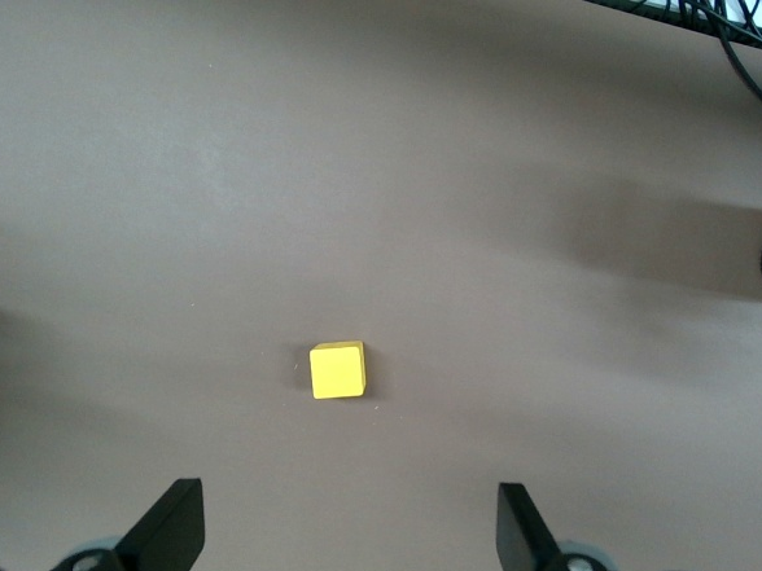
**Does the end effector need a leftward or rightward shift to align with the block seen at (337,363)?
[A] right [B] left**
B

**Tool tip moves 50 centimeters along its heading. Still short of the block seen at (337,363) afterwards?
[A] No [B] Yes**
A

